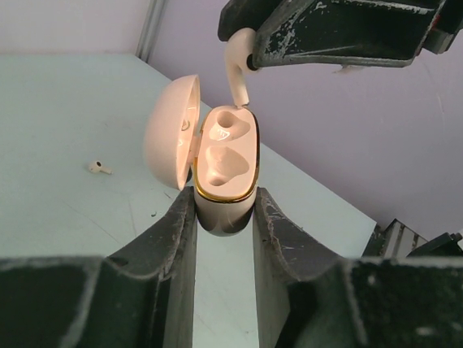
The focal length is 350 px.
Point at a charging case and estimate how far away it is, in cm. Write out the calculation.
Pixel: (214, 148)
Edge pixels: (159, 98), (254, 198)
Size in pixels = sqrt((254 - 159)^2 + (198 - 98)^2) = 138 px
Physical size: about 4.7 cm
Depth = focal length * physical size / size in pixels = 350 * 4.7 / 138 = 11.9 cm
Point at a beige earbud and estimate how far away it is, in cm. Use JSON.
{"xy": [97, 167], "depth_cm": 47.3}
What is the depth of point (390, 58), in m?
0.148
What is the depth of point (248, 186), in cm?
11.7
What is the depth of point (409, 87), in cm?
63.5
